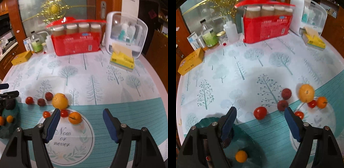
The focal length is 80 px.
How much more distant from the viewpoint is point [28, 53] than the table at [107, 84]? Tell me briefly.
Around 6.2 inches deeper.
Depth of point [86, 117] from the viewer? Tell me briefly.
Maybe 9.5 inches.
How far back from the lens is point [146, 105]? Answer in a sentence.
The camera is 10.0 inches from point [146, 105].
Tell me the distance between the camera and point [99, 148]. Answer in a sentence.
I'd say 6.9 inches.
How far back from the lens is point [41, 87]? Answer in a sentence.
The depth is 12.5 inches.
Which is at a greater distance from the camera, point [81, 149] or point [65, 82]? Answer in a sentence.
Point [65, 82] is the more distant one.
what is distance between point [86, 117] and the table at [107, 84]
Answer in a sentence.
It's about 6.5 inches.
